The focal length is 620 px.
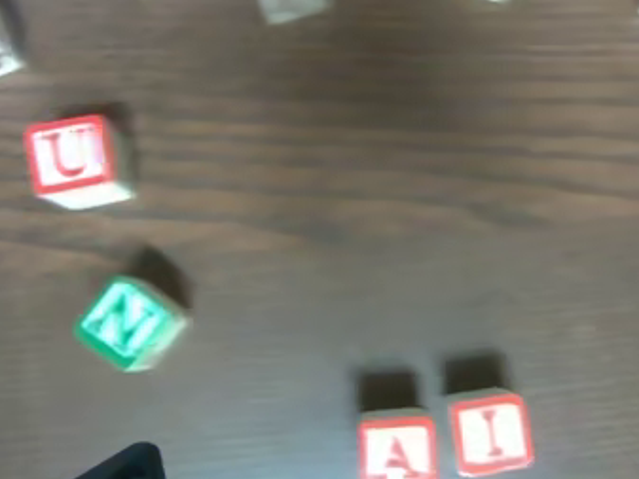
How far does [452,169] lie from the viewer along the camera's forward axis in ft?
0.968

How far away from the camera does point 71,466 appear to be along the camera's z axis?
283 millimetres

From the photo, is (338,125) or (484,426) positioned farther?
(338,125)

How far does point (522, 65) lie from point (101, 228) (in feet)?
0.709

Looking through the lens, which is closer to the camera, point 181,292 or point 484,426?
point 484,426

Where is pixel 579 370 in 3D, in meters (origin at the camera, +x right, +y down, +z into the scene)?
(0.125, 0.063, 0.279)

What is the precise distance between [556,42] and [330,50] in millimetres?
114

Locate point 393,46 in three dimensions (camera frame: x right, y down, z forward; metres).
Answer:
(0.037, -0.095, 0.305)

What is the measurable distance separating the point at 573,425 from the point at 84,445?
0.223 metres

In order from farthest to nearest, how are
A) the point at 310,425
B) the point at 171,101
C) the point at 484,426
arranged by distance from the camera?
the point at 171,101 > the point at 310,425 > the point at 484,426

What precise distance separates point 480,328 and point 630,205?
0.099 metres

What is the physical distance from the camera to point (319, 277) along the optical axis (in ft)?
0.953

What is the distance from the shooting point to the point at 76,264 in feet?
0.970

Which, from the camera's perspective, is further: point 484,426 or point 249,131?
point 249,131

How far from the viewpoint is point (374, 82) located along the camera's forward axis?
302mm

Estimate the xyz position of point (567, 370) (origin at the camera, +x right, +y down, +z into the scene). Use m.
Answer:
(0.119, 0.063, 0.280)

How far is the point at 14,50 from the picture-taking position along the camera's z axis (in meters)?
0.303

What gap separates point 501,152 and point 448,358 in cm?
10.4

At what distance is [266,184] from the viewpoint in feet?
0.976

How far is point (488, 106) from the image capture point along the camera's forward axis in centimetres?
29.9

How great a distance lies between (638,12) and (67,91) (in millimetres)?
285

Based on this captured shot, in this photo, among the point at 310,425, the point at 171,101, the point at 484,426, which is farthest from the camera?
the point at 171,101

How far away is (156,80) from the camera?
306 millimetres
